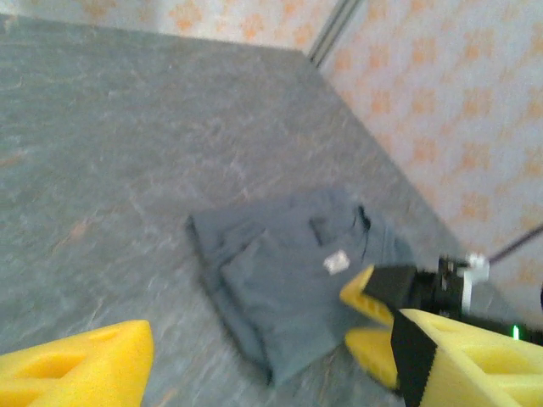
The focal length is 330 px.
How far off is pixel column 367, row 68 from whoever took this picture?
0.721 m.
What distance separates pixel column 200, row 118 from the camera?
0.478 m.
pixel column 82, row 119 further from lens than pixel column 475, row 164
No.
